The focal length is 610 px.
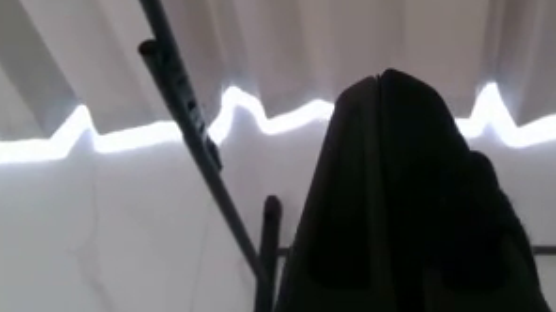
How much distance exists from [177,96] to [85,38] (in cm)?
64.9

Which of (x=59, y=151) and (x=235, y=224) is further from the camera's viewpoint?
(x=59, y=151)

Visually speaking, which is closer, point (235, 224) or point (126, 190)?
point (235, 224)

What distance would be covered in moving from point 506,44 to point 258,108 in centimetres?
59.2

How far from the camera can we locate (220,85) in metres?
1.432

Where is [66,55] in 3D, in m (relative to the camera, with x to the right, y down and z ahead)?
(-0.446, -0.216, 1.335)

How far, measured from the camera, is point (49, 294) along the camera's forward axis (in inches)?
53.06

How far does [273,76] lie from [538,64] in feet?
1.866

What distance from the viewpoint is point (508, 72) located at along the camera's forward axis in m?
1.271

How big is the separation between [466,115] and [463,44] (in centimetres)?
21.8

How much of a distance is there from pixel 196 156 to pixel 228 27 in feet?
1.703

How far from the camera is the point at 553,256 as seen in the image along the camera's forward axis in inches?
48.34

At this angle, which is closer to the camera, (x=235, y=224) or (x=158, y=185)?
(x=235, y=224)

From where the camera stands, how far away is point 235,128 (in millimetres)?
1481

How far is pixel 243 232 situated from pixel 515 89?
26.53 inches

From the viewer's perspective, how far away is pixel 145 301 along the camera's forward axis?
1.311 meters

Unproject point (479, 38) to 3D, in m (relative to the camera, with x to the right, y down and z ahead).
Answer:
(0.407, -0.237, 1.197)

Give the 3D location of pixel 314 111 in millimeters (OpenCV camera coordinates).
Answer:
(89, -107, 1455)

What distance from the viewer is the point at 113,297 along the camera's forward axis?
4.340ft

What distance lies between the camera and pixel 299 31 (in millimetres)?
1268

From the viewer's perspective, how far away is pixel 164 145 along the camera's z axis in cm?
148.8
